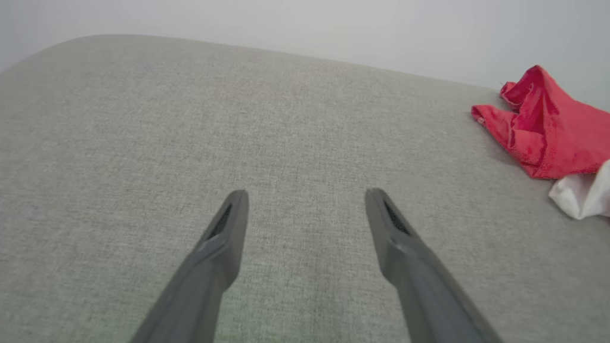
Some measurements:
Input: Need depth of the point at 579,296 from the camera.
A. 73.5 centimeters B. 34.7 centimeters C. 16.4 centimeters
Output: C
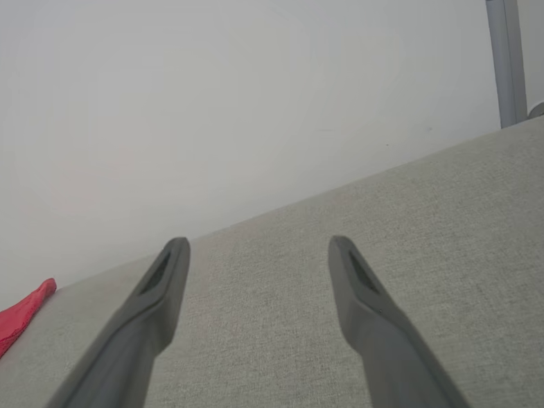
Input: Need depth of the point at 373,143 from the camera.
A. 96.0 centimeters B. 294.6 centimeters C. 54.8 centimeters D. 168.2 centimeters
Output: C
